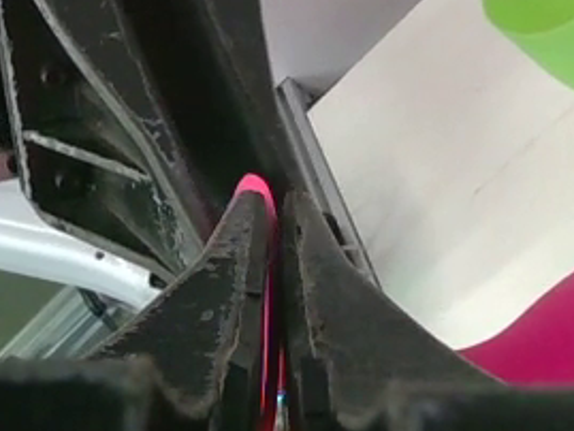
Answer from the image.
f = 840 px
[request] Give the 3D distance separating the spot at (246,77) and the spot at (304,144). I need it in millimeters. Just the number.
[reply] 549
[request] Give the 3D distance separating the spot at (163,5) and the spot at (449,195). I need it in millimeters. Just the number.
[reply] 411
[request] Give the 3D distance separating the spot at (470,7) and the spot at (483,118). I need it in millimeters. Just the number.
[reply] 121
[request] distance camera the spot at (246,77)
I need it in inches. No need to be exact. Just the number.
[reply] 8
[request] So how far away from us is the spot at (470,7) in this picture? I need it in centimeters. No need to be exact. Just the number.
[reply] 66
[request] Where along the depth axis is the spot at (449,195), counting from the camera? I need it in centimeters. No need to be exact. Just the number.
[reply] 58
